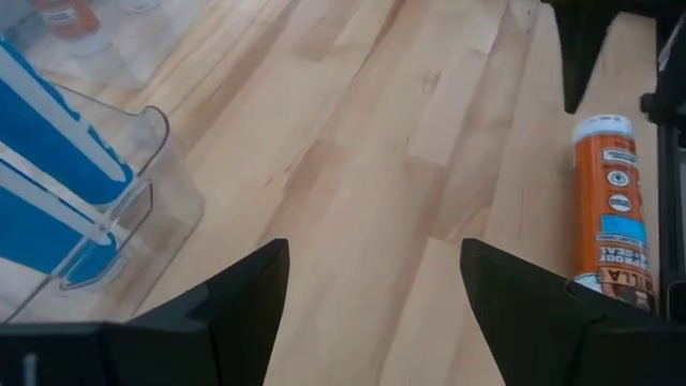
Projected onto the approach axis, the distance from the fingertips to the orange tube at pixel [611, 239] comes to 14.3 centimetres.
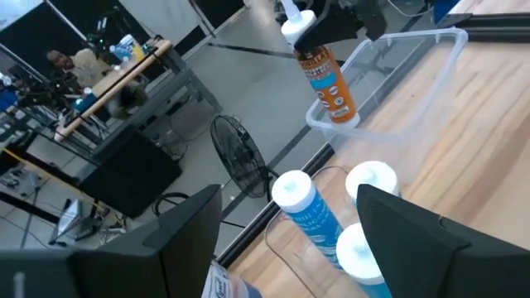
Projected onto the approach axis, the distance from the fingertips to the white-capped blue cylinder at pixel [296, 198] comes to 15.9 centimetres.
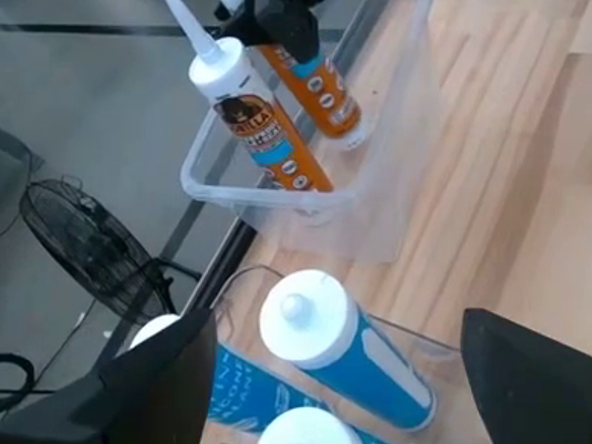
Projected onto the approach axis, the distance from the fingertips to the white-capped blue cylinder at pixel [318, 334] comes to 10.9 centimetres.
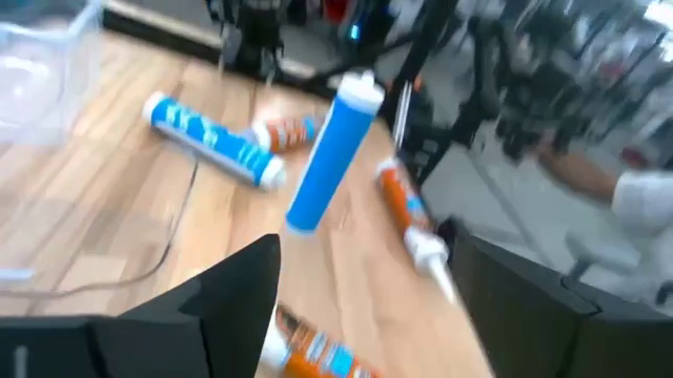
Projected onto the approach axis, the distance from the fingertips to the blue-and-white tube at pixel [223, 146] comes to 38.1 centimetres.
